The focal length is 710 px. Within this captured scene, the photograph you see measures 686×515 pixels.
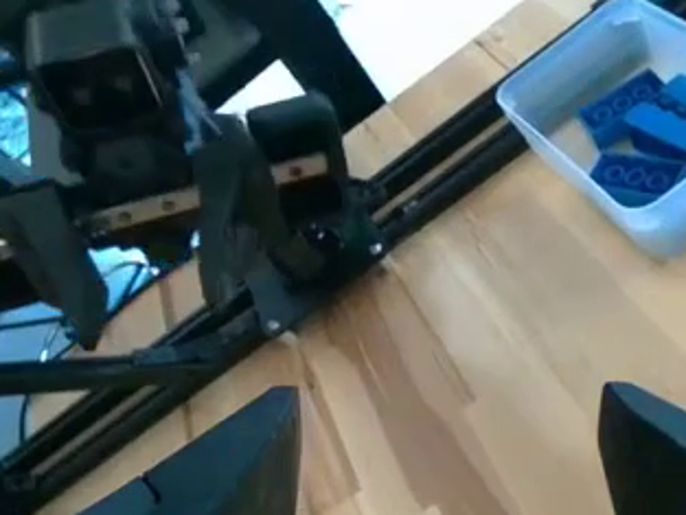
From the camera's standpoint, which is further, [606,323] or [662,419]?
[606,323]

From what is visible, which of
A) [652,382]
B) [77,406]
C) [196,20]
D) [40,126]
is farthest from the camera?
[196,20]

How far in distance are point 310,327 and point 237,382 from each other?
0.080 meters

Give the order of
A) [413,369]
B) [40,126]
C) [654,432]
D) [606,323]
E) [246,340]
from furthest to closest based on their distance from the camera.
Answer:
[246,340] > [413,369] > [606,323] > [40,126] > [654,432]

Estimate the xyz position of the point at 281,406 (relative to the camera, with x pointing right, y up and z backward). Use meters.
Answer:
(-0.008, -0.020, -0.096)

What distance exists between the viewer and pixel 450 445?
18.39 inches

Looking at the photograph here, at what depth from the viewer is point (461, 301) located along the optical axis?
0.537 metres

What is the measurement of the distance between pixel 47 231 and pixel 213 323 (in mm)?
364

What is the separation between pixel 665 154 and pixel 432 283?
0.196 metres

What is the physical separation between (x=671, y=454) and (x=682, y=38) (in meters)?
0.499

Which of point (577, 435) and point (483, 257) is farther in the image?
point (483, 257)

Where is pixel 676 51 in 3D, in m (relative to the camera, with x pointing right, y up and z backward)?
(0.244, 0.150, -0.510)

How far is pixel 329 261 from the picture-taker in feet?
1.991

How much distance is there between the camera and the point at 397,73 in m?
2.305

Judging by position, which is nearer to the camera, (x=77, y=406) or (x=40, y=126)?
(x=40, y=126)

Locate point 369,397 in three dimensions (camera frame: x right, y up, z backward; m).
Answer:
(0.021, -0.106, -0.531)

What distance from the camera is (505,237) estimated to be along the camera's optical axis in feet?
1.805

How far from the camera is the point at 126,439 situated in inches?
25.73

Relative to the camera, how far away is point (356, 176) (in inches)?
27.50

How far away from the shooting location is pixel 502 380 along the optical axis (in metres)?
0.475

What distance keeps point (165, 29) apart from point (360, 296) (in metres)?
0.331

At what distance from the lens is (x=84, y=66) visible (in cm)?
28.8

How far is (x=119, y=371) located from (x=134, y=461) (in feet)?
0.303
